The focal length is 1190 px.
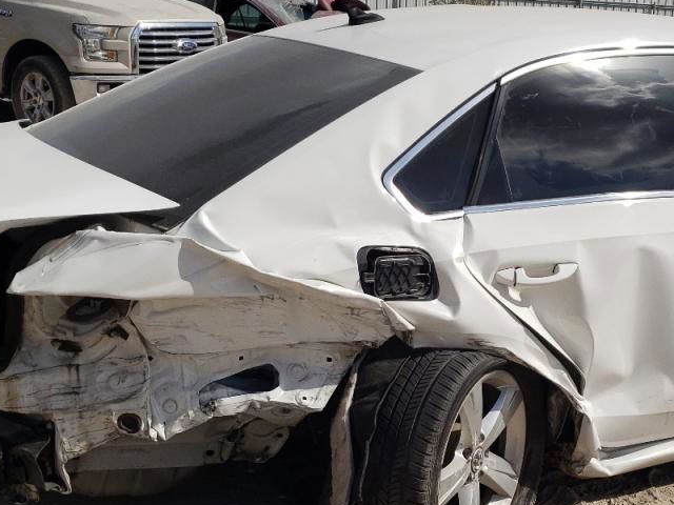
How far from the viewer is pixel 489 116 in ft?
11.6

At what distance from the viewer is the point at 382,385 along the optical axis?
3.24 meters

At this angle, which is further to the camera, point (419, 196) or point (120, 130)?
point (120, 130)

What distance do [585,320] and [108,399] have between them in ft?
4.53

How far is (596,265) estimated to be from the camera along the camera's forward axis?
349 centimetres

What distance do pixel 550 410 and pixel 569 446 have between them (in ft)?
0.48

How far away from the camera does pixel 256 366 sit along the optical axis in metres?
3.18

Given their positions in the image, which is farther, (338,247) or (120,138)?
(120,138)

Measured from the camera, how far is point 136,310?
3093 millimetres

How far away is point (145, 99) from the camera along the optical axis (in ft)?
13.7

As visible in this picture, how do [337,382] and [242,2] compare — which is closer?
[337,382]

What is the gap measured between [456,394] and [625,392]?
73cm

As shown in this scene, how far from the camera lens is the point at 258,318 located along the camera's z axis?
10.3 ft

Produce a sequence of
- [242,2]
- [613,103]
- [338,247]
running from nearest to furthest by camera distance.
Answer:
[338,247] < [613,103] < [242,2]

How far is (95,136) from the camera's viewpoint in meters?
3.97

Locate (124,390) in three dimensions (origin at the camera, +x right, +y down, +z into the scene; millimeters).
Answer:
(-548, 361, 3152)

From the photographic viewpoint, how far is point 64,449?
10.5 ft

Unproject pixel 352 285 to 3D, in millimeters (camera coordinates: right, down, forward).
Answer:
(41, 88, 3135)

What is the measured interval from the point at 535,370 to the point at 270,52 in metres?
1.53

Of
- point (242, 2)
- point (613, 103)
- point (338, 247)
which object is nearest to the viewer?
point (338, 247)

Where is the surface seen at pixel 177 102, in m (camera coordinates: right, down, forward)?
(-0.52, -0.49, 4.01)

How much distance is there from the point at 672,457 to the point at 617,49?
4.44ft

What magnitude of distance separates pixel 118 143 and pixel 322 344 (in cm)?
107
